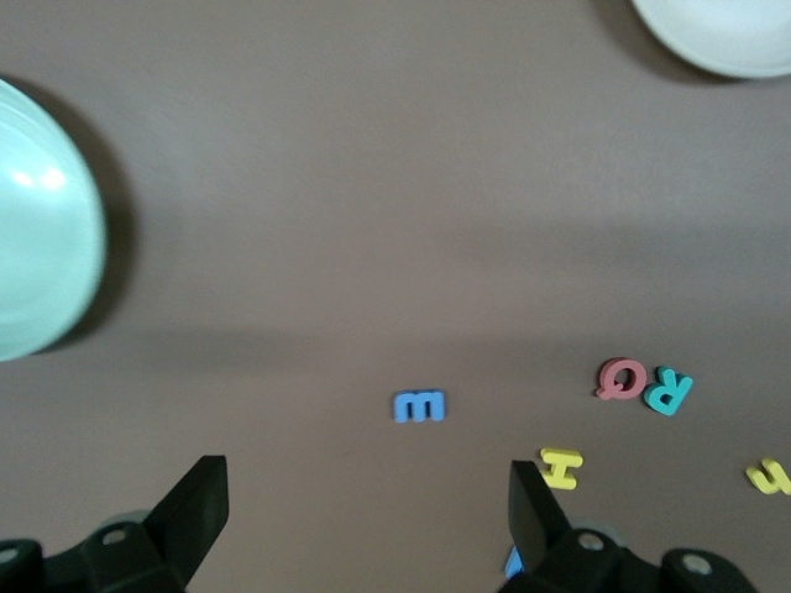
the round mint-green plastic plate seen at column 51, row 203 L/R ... left
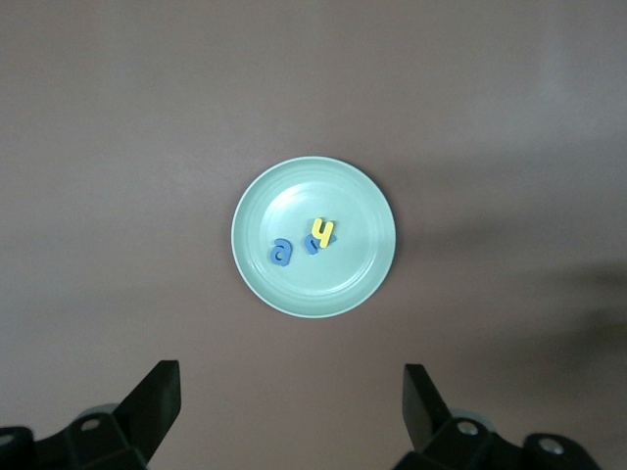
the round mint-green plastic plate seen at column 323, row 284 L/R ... right
